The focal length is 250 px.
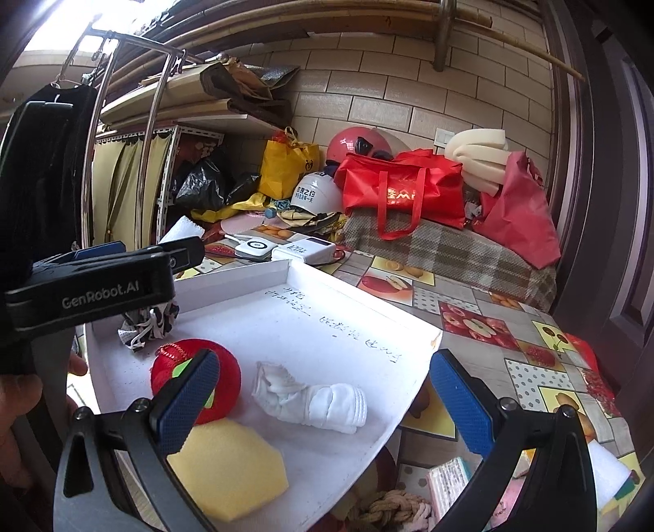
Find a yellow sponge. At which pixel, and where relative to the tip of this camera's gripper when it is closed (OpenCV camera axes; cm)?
(229, 471), offset (-5.1, 6.5, -3.3)

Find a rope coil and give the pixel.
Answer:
(393, 512)

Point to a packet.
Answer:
(446, 487)

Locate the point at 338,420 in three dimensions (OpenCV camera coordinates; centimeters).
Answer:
(1.0, 9.7, 15.1)

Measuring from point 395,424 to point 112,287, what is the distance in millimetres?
173

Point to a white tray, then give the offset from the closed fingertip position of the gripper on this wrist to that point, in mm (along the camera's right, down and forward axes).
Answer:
[262, 274], offset (-89, -40, 220)

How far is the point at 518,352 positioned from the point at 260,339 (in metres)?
0.395

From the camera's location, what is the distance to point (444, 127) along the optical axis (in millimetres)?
841

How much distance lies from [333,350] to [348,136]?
0.794 meters

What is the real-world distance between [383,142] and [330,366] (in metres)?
0.840

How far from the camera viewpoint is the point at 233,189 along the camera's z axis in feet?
2.955

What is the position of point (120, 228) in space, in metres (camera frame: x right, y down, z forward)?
(-1.092, -0.262, 1.002)

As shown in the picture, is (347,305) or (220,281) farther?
(347,305)

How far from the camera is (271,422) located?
16.4cm

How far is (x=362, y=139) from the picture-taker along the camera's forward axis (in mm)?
771

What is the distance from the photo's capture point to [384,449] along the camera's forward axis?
0.522 ft

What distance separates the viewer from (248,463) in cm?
10.5

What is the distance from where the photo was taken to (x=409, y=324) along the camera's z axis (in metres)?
0.283

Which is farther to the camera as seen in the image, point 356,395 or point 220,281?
point 220,281

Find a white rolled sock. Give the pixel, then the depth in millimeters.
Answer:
(327,401), 159 millimeters

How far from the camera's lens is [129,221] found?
0.959m
